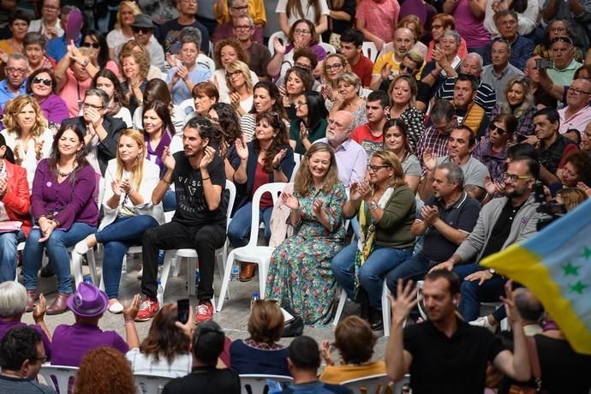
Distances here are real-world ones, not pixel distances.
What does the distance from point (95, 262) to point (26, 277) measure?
1481 mm

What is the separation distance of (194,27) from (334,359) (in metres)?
8.17

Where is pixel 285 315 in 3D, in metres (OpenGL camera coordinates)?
(-0.07, -0.86, -13.59)

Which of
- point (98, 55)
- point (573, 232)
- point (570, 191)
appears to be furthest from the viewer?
point (98, 55)

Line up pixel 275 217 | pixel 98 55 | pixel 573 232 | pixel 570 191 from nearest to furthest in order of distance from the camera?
pixel 573 232 → pixel 570 191 → pixel 275 217 → pixel 98 55

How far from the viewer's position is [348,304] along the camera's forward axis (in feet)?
49.4

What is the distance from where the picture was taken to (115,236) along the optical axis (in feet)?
48.1

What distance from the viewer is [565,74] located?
61.2 ft

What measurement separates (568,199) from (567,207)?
0.29ft

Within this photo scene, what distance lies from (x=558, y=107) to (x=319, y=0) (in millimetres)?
4001

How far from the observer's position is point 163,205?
16366 mm

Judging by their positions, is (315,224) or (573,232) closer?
(573,232)

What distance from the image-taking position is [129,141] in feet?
48.9

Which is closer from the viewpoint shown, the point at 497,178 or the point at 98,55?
the point at 497,178

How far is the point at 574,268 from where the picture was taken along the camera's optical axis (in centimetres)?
859

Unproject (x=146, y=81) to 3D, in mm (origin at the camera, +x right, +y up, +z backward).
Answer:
(-1499, 1155, -18693)

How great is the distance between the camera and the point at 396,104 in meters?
16.9

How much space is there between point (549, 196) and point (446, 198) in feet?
7.06

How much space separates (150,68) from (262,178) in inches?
165

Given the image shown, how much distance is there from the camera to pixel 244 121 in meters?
17.1

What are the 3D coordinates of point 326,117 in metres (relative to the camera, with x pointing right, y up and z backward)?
(0.30, 0.75, -17.60)

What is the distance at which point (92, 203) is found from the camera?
1507 cm

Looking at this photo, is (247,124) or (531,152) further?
(247,124)
